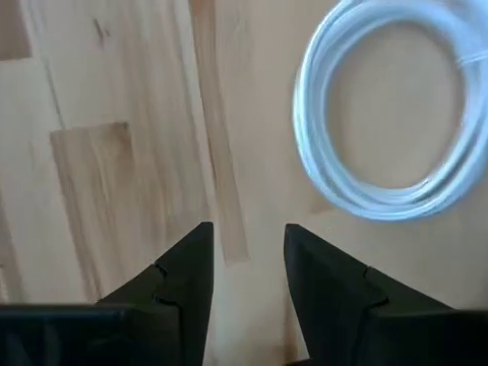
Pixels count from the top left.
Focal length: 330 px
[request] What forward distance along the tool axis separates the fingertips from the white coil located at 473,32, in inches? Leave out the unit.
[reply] 6.2
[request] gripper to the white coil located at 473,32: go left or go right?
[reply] right
